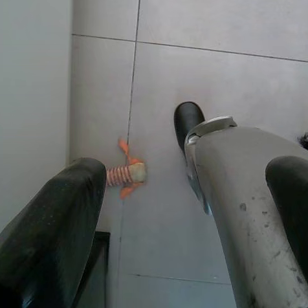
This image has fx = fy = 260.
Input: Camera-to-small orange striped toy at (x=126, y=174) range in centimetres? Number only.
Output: 63.4
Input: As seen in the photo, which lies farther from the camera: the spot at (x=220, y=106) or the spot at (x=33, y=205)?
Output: spot at (x=220, y=106)
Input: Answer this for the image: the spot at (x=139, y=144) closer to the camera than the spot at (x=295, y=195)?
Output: no
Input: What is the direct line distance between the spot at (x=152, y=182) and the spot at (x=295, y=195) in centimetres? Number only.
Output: 56.8
